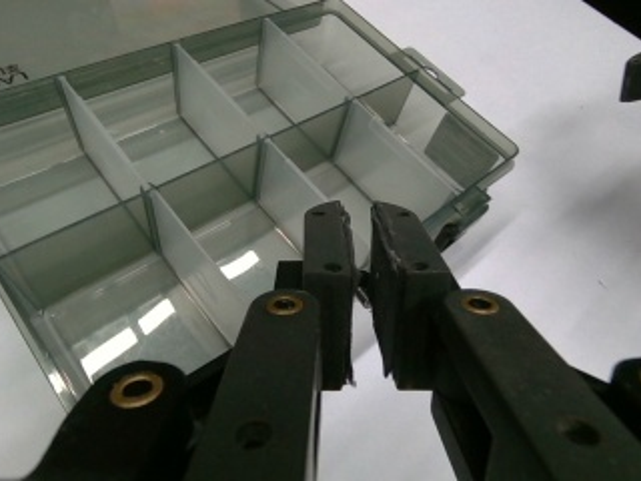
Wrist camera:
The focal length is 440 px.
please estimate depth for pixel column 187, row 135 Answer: approx. 214 millimeters
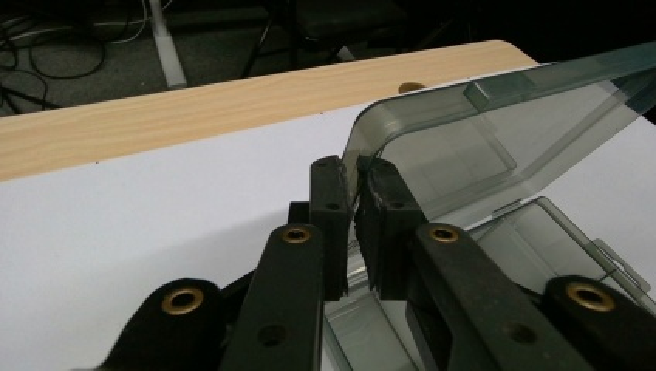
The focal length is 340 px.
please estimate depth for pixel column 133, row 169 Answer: approx. 264 millimeters
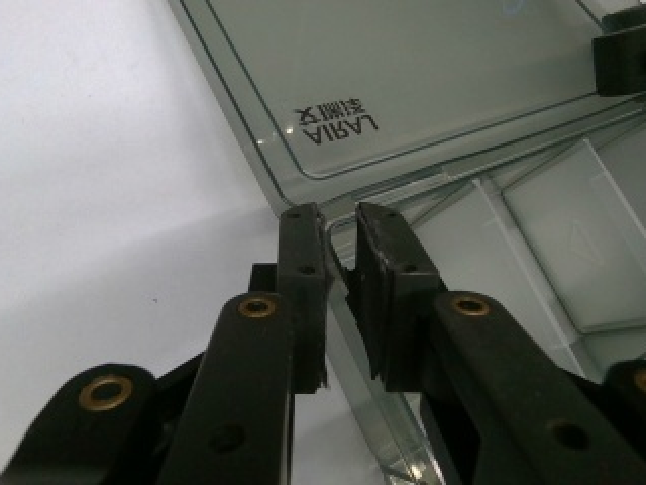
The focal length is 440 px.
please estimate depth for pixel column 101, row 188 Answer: approx. 132 millimeters
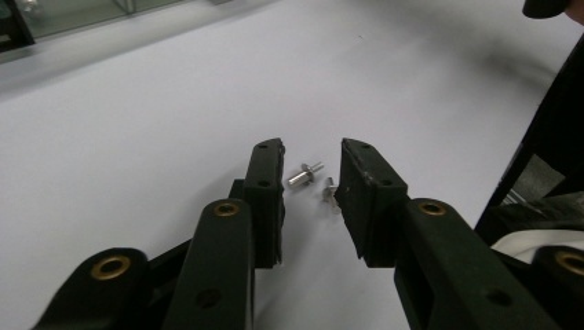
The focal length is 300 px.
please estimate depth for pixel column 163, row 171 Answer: approx. 116 millimeters
